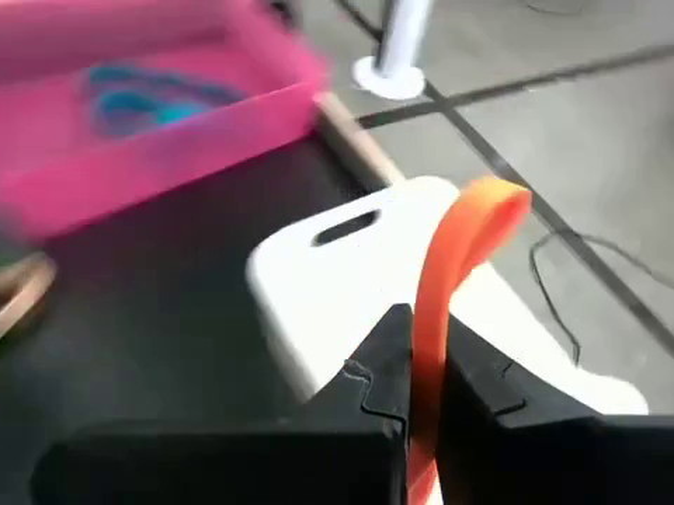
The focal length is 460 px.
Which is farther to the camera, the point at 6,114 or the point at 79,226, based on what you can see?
the point at 6,114

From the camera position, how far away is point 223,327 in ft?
1.011

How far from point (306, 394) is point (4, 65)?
1.185ft

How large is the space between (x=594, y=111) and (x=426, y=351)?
2.401 m

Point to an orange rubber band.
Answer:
(473, 211)

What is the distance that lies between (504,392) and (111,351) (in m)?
0.282

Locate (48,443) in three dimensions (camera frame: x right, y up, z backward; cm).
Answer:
(-15.3, -10.2, -25.8)

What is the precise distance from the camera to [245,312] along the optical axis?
316mm

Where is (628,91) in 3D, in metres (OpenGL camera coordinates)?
(1.494, 0.825, -2.191)

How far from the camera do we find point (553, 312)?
1.365m

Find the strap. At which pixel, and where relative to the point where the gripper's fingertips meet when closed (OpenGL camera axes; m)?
(427,326), offset (-0.005, 0.005, 0.028)

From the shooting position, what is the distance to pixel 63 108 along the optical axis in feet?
1.301

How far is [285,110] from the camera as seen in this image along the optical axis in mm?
374

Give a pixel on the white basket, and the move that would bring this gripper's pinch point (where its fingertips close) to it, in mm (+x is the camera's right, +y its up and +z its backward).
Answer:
(340, 267), offset (-18, 8, -192)

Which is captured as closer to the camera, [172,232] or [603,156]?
[172,232]

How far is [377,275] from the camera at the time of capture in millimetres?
324

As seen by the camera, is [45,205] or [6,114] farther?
[6,114]

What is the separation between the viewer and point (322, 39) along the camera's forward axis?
2.042 metres

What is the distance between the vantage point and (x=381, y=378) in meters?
0.068

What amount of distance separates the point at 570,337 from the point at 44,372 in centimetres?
137.4
